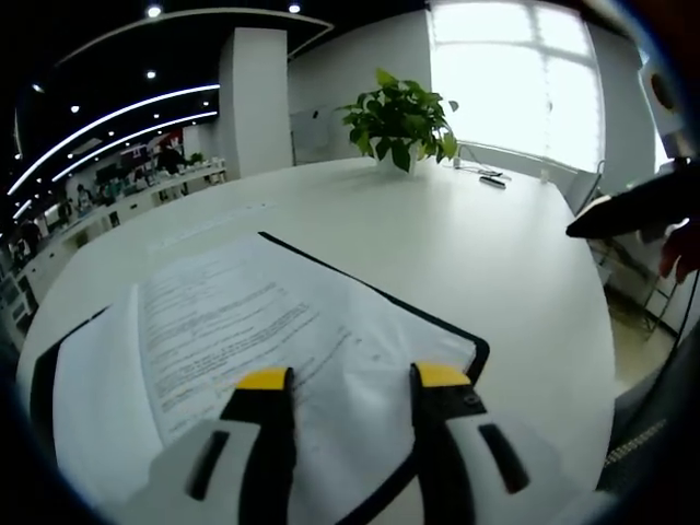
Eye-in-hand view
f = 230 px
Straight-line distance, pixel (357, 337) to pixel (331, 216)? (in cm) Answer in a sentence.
They're about 26.3 cm apart.
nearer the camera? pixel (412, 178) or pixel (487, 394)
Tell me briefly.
Pixel (487, 394), I think.
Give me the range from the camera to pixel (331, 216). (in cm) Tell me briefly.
About 36.9 cm.
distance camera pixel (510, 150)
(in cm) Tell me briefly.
Maybe 155.4 cm.
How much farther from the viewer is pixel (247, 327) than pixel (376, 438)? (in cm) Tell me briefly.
Estimated 6.7 cm.
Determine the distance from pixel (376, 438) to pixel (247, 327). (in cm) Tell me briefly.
About 11.5 cm.
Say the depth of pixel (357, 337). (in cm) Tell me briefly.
Somewhere near 13.9 cm.
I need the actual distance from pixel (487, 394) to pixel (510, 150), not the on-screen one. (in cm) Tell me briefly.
227.3 cm or so.
